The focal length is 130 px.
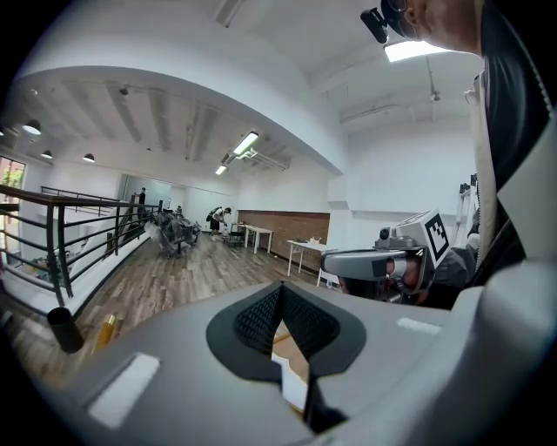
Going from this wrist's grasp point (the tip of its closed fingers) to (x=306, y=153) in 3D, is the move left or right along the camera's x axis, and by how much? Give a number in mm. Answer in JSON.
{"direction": "right", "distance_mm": 387}

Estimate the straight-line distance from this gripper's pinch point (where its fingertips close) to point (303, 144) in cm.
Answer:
181.9

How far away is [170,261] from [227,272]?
3.903 feet

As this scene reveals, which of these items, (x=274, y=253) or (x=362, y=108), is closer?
(x=362, y=108)

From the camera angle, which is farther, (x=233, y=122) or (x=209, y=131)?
(x=209, y=131)

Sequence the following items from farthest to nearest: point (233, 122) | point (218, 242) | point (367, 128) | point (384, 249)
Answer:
point (218, 242) > point (233, 122) > point (367, 128) > point (384, 249)

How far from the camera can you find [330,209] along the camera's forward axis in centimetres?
270.8

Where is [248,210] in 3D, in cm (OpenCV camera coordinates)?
(-138.2, -36.7, 563.1)

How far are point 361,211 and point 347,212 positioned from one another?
0.848ft

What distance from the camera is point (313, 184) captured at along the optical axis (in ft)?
10.192

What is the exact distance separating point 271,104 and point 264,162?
270.7cm

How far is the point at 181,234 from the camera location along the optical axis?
3044mm

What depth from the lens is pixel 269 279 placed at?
7.682ft

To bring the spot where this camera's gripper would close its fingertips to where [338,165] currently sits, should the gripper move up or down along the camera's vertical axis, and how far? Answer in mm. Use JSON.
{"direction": "up", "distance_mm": 980}

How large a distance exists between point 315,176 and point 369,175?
4.347 ft

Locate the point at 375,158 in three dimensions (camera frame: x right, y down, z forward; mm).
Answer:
(1708, -1086, 1918)

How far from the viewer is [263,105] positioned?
3.704ft

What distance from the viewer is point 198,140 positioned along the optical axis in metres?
3.565

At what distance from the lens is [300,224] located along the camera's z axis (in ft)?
11.188

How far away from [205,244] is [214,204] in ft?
7.406

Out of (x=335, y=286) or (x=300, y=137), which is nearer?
(x=300, y=137)

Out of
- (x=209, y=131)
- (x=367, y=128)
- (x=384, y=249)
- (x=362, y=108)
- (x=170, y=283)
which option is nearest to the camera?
(x=384, y=249)

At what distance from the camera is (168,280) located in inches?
57.34

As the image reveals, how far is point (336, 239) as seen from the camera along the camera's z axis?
2.389 m

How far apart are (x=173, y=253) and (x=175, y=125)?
3672 millimetres

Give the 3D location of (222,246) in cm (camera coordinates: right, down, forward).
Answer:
(-191.3, 93.9, 408.9)

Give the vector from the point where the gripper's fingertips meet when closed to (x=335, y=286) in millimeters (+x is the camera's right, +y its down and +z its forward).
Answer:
(1041, 1225, 2102)
